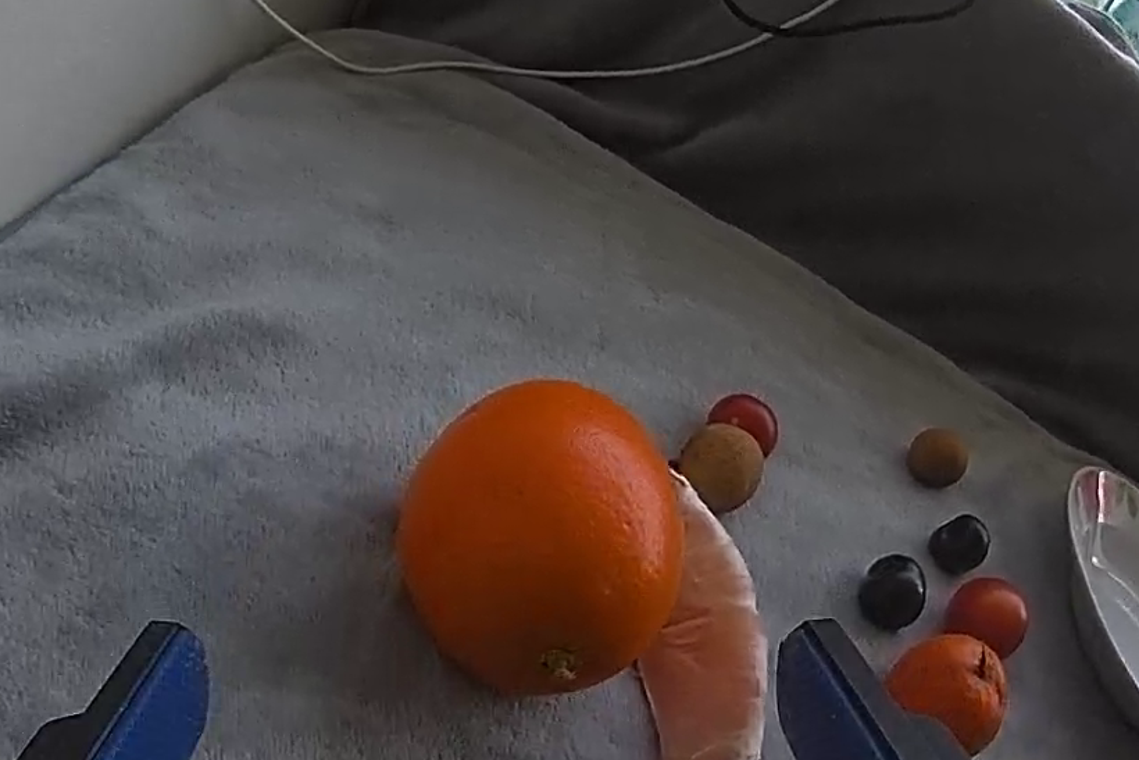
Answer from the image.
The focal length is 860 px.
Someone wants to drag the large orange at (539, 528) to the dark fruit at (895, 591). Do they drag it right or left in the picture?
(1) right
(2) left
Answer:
1
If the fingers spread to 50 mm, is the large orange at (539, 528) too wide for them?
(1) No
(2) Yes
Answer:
2
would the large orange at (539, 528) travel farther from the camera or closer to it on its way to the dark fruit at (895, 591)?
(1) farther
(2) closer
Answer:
1
